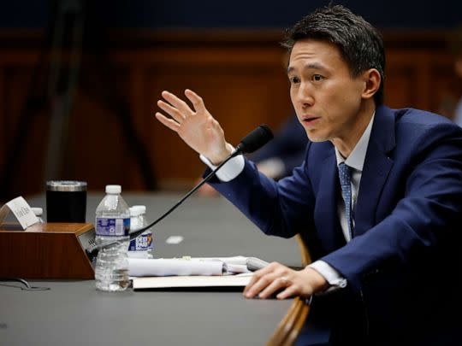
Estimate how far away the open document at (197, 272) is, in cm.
649.9
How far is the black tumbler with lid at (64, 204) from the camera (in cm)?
670.0
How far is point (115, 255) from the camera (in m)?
6.545
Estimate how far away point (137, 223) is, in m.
6.632
